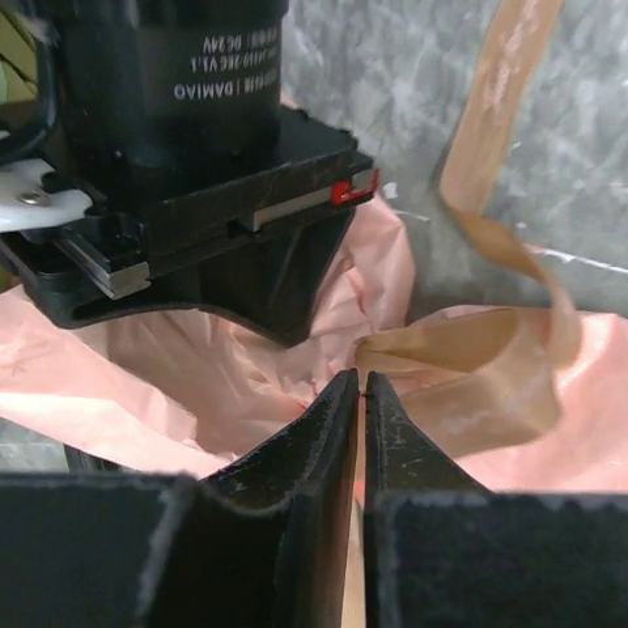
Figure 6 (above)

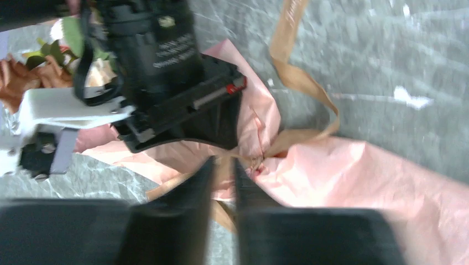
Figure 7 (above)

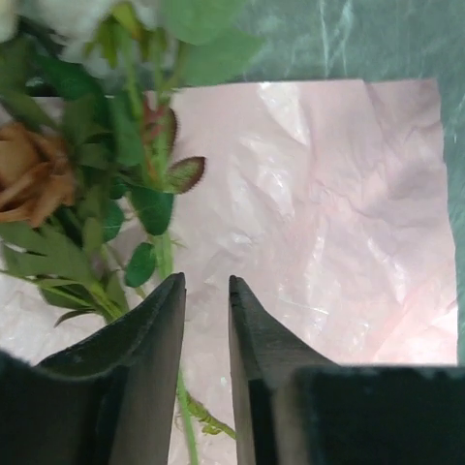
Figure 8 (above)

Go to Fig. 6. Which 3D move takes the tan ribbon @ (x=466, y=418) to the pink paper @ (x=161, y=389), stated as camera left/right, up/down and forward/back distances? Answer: left by 10.4 centimeters; up by 0.2 centimeters; forward by 4.9 centimeters
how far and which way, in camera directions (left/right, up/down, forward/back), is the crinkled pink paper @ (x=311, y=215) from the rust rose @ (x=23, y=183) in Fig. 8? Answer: right by 15.7 centimeters; down by 0.7 centimeters; forward by 15.7 centimeters
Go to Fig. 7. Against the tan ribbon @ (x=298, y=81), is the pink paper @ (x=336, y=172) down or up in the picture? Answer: down
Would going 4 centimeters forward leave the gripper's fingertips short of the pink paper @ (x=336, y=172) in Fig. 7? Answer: no
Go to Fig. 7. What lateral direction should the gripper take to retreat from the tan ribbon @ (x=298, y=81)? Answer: left
